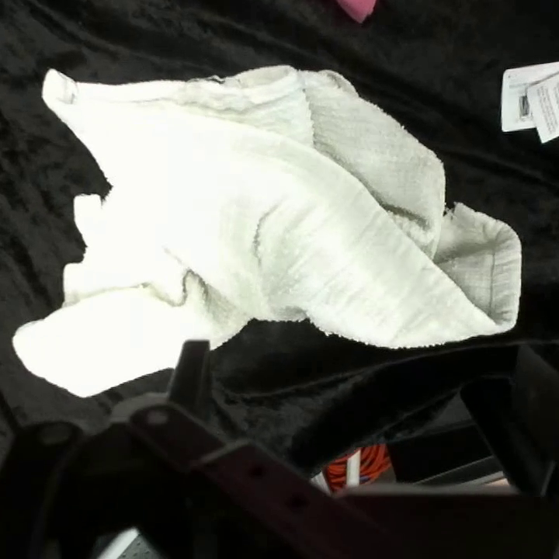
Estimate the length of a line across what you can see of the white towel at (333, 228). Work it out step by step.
True size ≈ 24.2 cm
Opposite edges: (79, 233), (507, 225)
Size in pixels = √((507 - 79)² + (233 - 225)²) = 428 px
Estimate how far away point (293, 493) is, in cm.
8.6
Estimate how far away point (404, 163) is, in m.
0.286
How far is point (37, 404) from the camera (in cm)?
38.3
